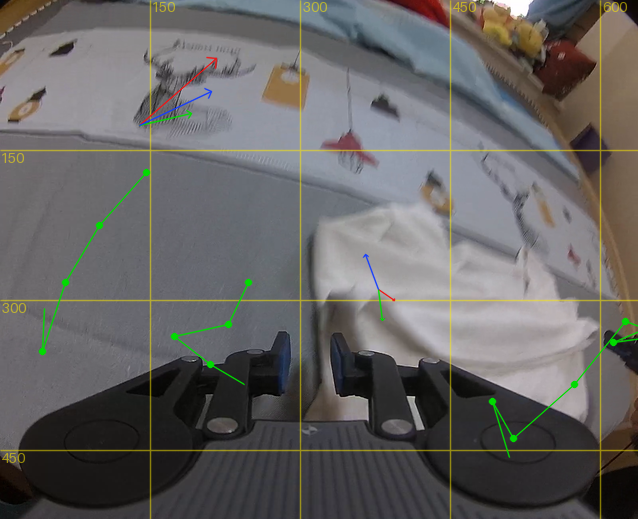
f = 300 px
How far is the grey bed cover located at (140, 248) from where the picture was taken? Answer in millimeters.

224 millimetres.

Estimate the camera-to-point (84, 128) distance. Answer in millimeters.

244 millimetres.

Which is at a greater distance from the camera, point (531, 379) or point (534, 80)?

Point (534, 80).

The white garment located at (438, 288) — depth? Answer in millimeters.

278 millimetres.

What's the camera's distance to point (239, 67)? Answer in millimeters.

368 millimetres.

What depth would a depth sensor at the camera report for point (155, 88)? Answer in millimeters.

300 millimetres.

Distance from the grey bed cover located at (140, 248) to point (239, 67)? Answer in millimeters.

324 millimetres.

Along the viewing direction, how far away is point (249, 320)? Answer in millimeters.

234 millimetres.

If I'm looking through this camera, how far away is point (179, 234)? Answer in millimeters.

242 millimetres.

